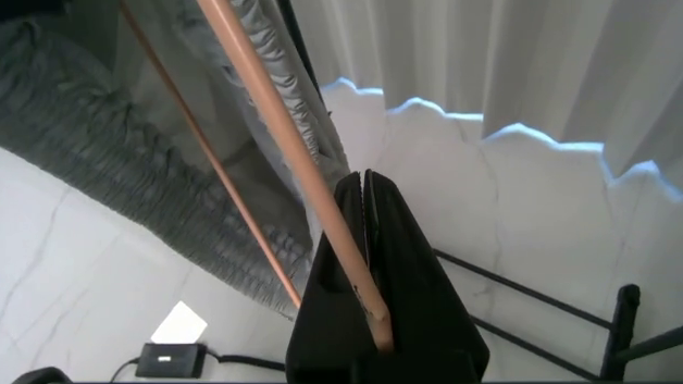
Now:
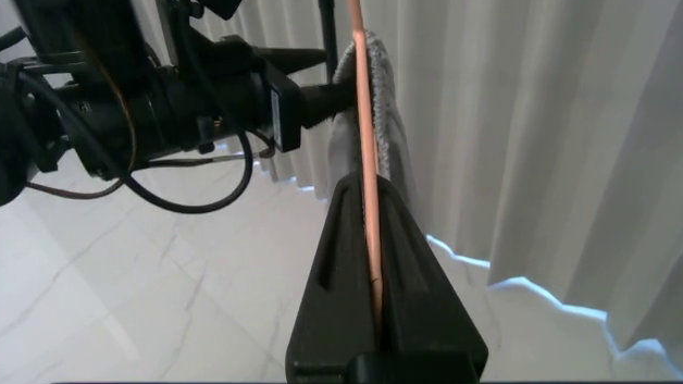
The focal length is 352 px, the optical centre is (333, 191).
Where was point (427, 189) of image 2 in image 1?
[408, 47]
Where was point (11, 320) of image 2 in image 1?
[29, 264]
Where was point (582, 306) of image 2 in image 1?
[578, 141]
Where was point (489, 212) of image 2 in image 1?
[479, 60]
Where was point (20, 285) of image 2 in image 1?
[23, 232]
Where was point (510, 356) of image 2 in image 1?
[508, 203]
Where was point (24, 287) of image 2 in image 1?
[28, 233]
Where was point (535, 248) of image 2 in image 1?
[530, 91]
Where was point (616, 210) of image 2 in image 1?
[621, 29]
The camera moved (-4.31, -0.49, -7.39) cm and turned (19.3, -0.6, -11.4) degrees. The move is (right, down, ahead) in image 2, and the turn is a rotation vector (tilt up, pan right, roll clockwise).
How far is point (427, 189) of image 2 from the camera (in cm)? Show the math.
Same point in image 1: (408, 47)
Lens distortion: small
Without the rotation = (408, 47) rotated by (-19.3, 0.6, 11.4) degrees = (421, 188)
Shift in x = 421 − 427 = -6 px, too small to triangulate
Depth by eye ≈ 147.6 cm
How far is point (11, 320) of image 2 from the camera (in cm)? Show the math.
Same point in image 1: (29, 264)
Lens distortion: small
Without the rotation = (29, 264) rotated by (-19.3, 0.6, 11.4) degrees = (-18, 328)
Shift in x = -18 − 11 = -29 px
Pixels from centre = -18 − 333 = -351 px
Depth = (focal length × move right − pixels from centre × move ahead) ÷ shift = (352 × (-4.31) − (-351) × (-7.39)) ÷ (-29) = (-1517.12 − 2593.89) ÷ (-29) = -4111.01 ÷ (-29) = 141.8 cm
